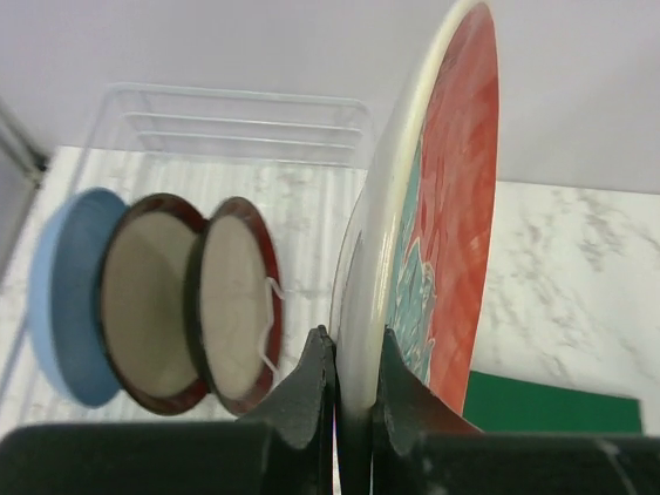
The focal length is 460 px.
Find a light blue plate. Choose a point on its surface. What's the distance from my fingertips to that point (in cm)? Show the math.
Where the fingertips would meet: at (356, 340), depth ≈ 14.9 cm
Light blue plate: at (62, 296), depth ≈ 35.1 cm
Forward = object depth - fingertip depth = 35.1 - 14.9 = 20.2 cm
Right of the fingertips ≈ -22.9 cm
Down from the fingertips ≈ -0.8 cm
Straight-line distance = √(forward² + right² + down²) = √(20.2² + (-22.9)² + (-0.8)²) = 30.5 cm
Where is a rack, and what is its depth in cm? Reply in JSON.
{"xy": [291, 153], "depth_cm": 61.7}
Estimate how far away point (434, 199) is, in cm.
20.1
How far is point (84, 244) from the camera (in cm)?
40.4
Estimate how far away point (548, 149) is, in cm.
59.5
